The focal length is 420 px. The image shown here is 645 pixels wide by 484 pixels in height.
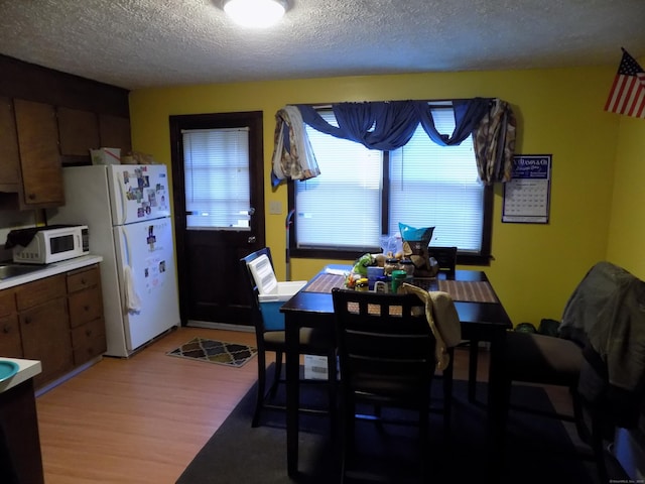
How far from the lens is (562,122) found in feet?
10.6

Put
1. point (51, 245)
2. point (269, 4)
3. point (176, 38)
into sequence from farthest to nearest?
point (51, 245), point (176, 38), point (269, 4)

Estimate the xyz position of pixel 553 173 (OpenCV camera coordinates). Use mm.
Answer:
(1792, -527, 3287)

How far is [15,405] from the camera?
48.2 inches

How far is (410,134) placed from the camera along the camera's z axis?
3.37m

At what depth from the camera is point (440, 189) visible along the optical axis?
3.51m

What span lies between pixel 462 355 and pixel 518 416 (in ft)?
2.94

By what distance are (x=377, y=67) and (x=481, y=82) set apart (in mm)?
825

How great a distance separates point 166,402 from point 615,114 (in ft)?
12.4

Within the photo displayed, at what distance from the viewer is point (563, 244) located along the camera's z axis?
335 cm

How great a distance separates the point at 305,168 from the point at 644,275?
2.49 m

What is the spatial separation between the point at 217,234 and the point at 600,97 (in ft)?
10.9

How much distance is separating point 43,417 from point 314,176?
2545 millimetres

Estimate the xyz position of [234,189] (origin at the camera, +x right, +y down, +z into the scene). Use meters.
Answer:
(-0.81, -0.49, 3.89)

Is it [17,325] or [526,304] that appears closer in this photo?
[17,325]

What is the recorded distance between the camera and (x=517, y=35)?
2482 mm

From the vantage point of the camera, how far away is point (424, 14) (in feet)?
7.16

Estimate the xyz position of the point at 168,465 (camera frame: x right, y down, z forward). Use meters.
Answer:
(-0.80, 1.15, 2.20)

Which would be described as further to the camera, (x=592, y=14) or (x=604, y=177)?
(x=604, y=177)

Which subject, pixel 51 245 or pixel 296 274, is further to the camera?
pixel 296 274

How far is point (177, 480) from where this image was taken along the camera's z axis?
207cm

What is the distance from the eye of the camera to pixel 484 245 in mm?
3477

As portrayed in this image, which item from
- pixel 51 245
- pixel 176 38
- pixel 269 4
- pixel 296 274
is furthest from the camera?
pixel 296 274
